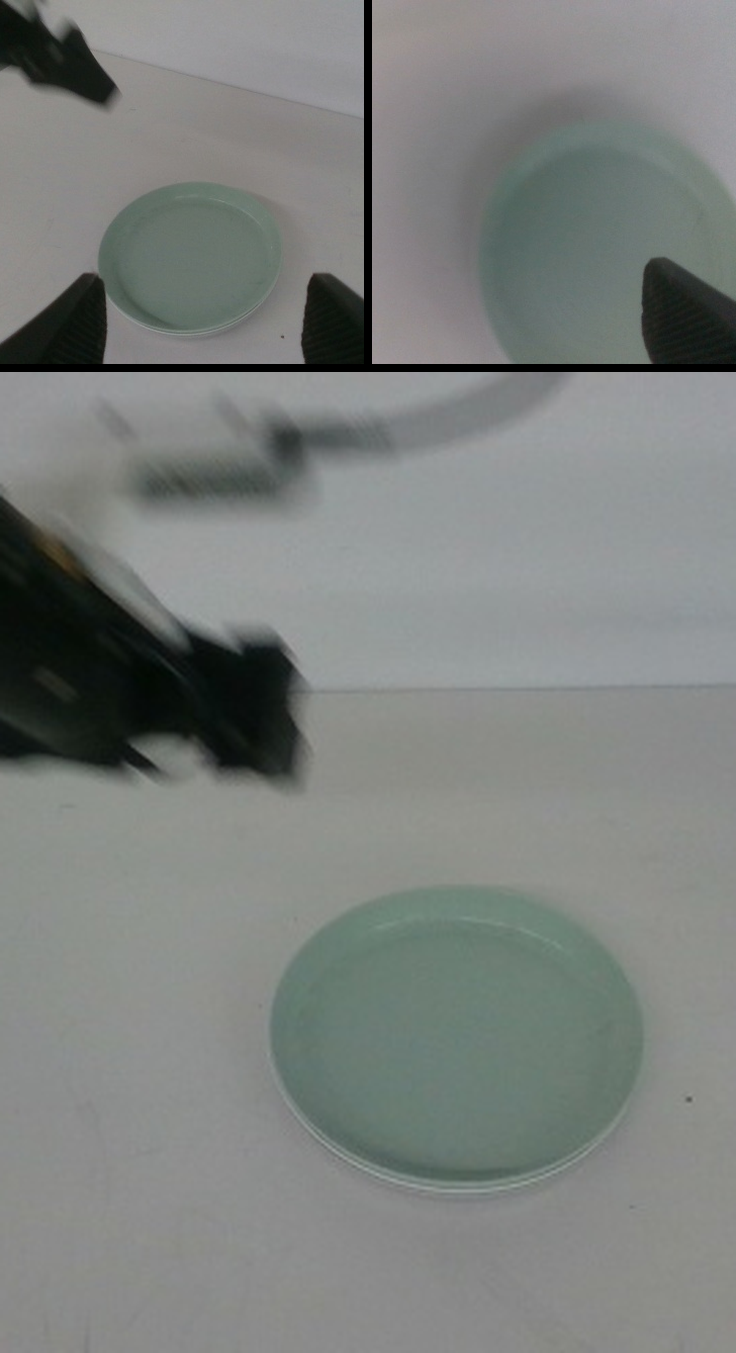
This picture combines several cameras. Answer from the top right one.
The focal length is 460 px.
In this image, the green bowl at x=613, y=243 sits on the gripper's right.
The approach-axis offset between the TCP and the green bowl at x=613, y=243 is 19 cm.
